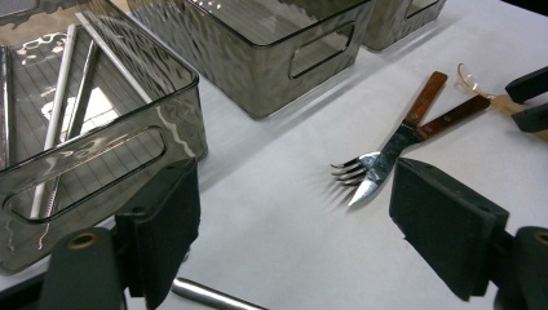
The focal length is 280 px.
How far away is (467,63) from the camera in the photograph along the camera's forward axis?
1.091 feet

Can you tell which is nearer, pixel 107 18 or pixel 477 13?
pixel 107 18

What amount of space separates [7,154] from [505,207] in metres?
0.39

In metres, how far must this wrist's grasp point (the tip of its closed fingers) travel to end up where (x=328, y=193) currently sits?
0.11

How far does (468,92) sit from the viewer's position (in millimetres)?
300

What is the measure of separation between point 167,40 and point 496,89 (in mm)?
368

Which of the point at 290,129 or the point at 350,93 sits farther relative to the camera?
the point at 350,93

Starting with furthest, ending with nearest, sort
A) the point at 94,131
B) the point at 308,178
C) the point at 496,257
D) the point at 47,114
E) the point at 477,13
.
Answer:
the point at 477,13 > the point at 47,114 > the point at 308,178 > the point at 94,131 > the point at 496,257

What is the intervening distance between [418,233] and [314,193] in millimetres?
130

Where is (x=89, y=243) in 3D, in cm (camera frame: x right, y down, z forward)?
(-4.1, 2.0, 6.2)

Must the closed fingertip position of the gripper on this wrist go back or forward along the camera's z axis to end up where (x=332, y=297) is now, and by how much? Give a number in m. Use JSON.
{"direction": "forward", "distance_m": 0.060}

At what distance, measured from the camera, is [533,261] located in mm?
56

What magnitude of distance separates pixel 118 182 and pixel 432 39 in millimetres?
394

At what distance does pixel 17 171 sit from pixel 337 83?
26.5 centimetres

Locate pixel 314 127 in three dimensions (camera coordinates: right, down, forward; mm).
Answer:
(37, -26, 258)

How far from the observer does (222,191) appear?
0.700 ft

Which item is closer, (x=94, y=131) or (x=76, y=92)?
(x=94, y=131)

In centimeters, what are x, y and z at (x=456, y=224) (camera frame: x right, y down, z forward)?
(4.7, 1.8, 7.2)

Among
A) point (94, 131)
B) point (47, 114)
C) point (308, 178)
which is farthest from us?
point (47, 114)

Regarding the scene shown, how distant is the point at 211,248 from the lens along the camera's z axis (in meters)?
0.19

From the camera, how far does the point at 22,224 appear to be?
14.8 centimetres

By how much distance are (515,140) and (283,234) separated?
240 mm

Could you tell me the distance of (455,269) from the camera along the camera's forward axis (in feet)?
0.24

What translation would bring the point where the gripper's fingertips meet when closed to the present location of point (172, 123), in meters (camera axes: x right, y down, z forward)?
(-0.074, -0.028, 0.064)

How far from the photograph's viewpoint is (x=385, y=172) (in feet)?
0.74

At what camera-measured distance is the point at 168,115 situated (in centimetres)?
17.1

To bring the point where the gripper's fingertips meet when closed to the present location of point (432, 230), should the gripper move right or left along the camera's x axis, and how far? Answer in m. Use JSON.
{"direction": "right", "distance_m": 0.036}
